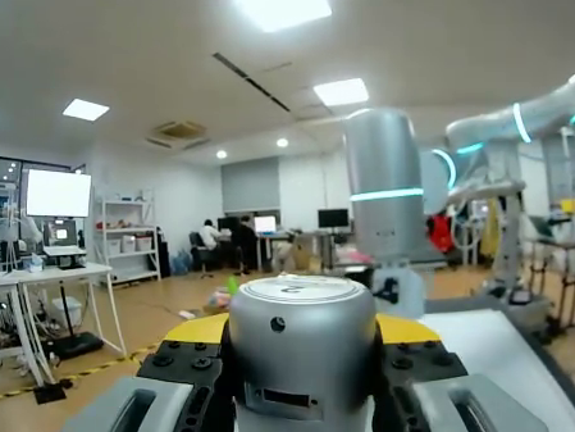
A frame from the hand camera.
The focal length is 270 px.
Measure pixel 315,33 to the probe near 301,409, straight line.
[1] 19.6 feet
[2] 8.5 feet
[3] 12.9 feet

2

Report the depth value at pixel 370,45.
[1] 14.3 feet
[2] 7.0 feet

2

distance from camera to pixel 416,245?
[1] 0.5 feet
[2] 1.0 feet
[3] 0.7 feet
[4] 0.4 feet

2

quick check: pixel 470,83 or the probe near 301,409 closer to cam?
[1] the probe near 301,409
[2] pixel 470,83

1

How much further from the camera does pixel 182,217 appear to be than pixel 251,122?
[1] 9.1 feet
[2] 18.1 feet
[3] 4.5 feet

3

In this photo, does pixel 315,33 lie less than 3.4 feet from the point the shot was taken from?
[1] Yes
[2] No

2

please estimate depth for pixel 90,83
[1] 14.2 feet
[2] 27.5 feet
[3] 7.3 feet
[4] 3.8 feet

3

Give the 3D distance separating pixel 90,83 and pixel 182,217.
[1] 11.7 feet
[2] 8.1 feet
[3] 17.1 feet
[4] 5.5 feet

1

